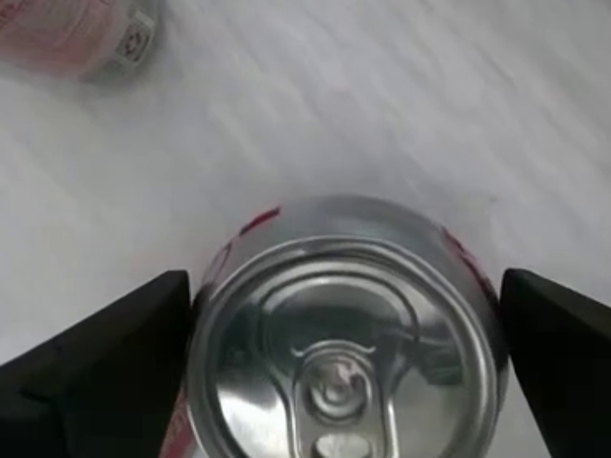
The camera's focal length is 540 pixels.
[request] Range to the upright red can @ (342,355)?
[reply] 9.6 cm.
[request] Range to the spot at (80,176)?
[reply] 22.1 cm.
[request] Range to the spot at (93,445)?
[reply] 6.3 cm.
